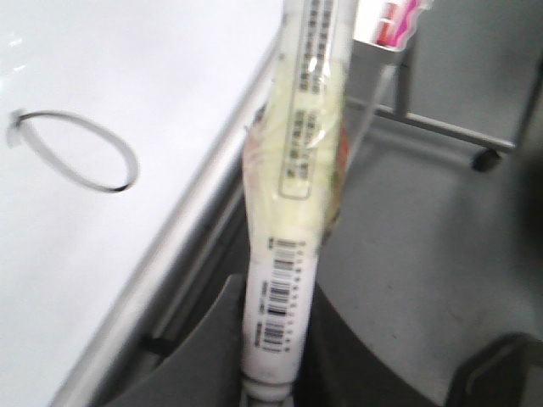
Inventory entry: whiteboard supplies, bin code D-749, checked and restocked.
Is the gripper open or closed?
Closed around an object
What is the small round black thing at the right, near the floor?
It looks like a caster wheel.
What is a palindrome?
A palindrome is a word or phrase that reads the same forwards and backwards.
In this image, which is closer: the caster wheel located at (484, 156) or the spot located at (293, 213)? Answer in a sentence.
That's the spot located at (293, 213).
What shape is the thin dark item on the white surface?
It is a curved, open loop.
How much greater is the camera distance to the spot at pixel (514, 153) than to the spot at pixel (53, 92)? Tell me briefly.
Estimated 91.0 cm.
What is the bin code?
D-749
